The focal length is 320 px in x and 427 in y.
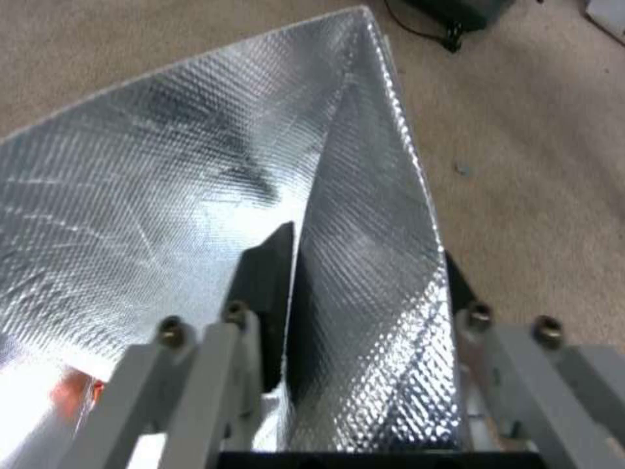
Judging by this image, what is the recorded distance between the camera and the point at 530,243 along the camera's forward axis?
45.5cm

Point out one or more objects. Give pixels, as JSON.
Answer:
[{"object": "bag", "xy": [163, 169]}]

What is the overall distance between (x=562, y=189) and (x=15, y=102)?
2.723 feet

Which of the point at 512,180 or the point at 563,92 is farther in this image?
the point at 563,92

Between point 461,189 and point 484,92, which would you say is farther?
point 484,92

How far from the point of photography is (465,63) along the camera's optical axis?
667 mm

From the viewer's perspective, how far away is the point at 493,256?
1.426 feet

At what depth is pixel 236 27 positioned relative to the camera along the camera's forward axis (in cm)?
60.7

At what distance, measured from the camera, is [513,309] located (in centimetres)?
39.9

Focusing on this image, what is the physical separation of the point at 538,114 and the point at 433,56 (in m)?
0.222

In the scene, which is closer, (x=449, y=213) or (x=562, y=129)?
(x=449, y=213)

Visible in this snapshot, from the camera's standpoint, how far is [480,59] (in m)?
0.685

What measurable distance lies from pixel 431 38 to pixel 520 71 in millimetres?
202

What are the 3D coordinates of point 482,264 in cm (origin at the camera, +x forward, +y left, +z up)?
(42.6, -22.7, -2.9)

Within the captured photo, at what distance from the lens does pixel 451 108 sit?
58.2 cm

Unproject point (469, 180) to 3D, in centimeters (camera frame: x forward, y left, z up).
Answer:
(49.9, -24.6, 6.5)

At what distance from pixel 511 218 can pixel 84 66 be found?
681 millimetres

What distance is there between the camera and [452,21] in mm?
663
